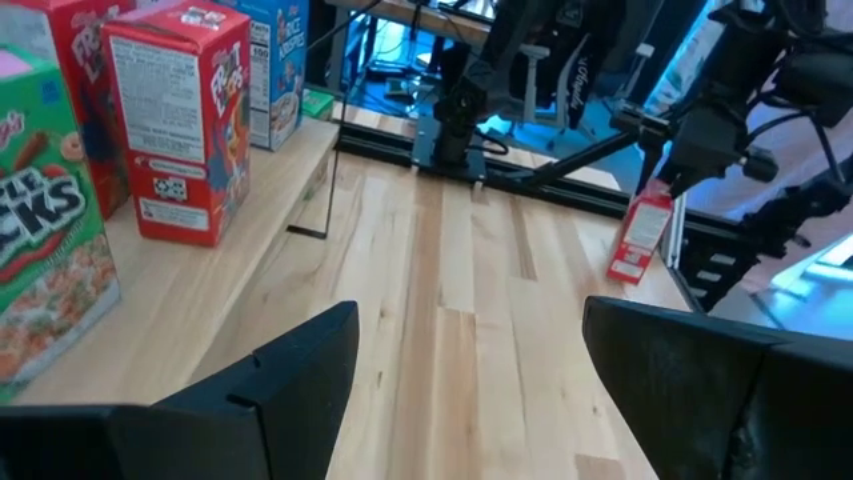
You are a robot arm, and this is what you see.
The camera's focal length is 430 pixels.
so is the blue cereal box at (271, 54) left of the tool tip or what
yes
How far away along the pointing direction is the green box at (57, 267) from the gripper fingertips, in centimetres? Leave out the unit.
6.5
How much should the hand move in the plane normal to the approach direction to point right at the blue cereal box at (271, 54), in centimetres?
12.8 left; 7.9 up
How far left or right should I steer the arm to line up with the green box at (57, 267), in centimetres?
16.4 left
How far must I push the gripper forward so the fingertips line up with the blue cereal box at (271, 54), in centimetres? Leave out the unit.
24.7
